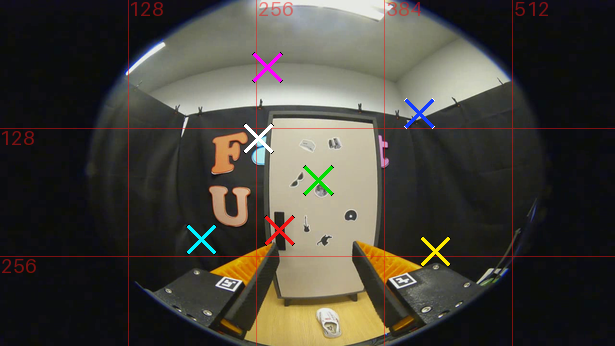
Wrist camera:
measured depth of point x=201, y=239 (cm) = 84.4
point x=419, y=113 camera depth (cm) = 135.7
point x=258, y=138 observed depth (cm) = 97.0
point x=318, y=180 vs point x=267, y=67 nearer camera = point x=318, y=180
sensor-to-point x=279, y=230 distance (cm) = 44.6
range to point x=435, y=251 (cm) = 78.4
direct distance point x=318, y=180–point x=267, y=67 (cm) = 182.3
